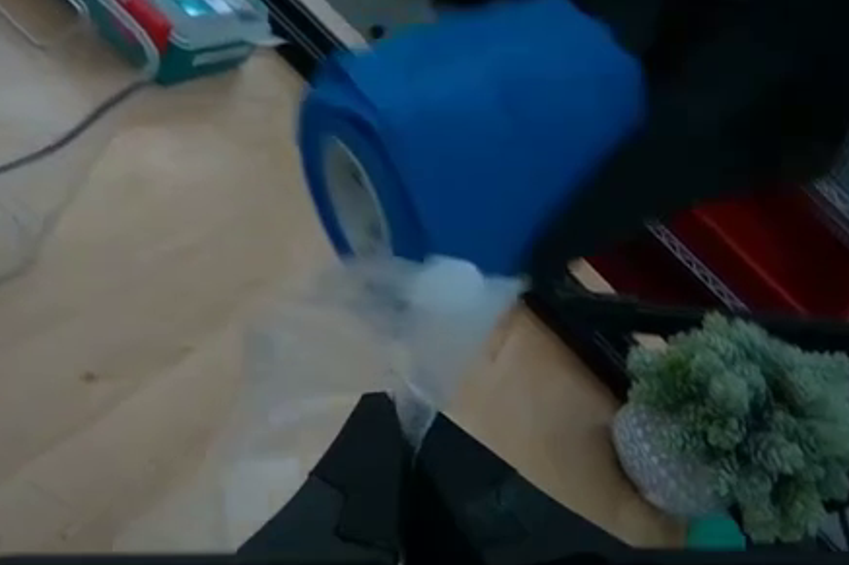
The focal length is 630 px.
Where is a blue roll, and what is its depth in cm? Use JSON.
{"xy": [467, 119], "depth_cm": 11.1}
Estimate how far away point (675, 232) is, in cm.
169.2
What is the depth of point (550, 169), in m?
0.117
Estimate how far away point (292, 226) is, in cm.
40.5
